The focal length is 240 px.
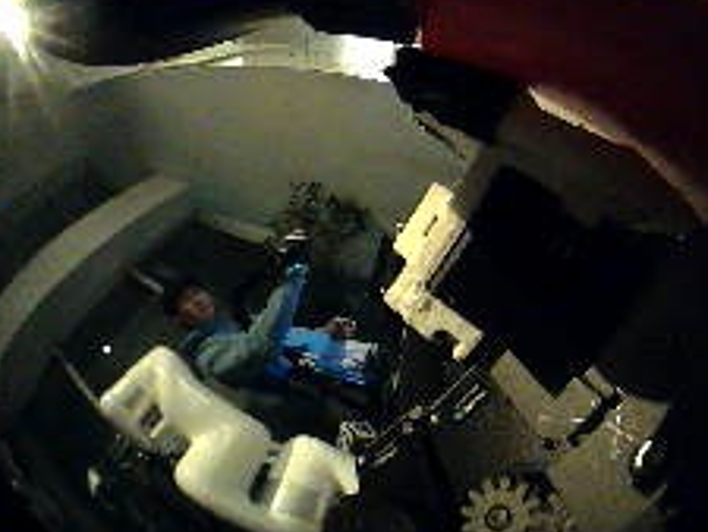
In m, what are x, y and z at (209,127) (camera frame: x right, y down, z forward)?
(-1.408, -1.266, 1.803)

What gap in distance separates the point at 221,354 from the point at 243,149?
6.177 ft

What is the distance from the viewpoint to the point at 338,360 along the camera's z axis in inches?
36.86

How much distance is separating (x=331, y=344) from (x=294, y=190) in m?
1.545

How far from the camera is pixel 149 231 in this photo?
222.9 cm

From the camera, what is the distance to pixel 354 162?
1.731 m

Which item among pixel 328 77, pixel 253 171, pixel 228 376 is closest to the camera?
pixel 228 376

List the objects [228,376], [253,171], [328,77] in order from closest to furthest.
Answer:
[228,376] < [328,77] < [253,171]

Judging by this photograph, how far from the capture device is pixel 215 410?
27.5cm

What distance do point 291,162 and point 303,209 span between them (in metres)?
0.435

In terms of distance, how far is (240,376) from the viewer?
0.710m

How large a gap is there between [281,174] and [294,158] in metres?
0.238

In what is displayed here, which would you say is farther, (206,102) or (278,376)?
(206,102)

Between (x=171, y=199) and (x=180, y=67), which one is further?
(x=171, y=199)

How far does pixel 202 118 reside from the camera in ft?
5.699

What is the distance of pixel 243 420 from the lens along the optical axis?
0.288 meters

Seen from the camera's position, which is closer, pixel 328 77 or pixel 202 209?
pixel 328 77

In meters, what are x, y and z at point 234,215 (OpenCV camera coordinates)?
(-1.452, -0.572, 2.651)

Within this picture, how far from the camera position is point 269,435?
31.2cm

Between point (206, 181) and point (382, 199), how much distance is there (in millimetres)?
2046

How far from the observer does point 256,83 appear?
1.402 metres

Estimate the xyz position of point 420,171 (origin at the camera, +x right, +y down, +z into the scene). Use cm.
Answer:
(49.7, -69.8, 164.3)

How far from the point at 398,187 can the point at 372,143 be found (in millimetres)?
410
